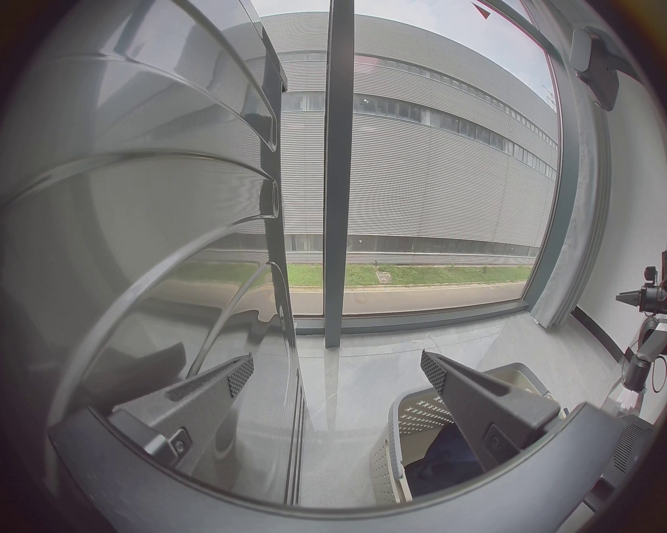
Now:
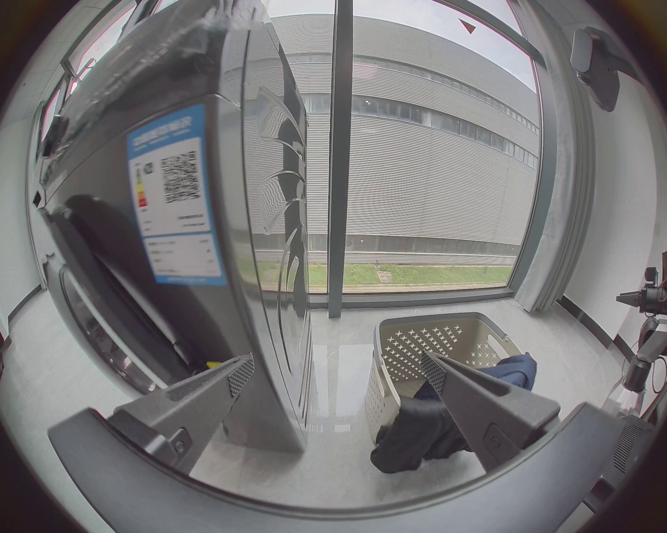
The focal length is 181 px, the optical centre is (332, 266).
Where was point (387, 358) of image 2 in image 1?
[402, 423]
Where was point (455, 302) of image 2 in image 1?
[470, 321]
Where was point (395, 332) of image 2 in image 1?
[416, 403]
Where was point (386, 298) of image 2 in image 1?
[393, 320]
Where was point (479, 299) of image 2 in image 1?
[495, 315]
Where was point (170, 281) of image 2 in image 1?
out of view
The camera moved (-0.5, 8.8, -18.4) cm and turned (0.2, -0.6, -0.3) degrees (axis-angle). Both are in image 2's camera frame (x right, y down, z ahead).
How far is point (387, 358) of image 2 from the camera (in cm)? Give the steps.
Match in image 1: (402, 423)
Lens distortion: too large to triangulate
Depth ≈ 50.9 cm
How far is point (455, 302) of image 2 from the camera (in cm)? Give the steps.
Match in image 1: (470, 321)
Lens distortion: too large to triangulate
Depth ≈ 105.8 cm
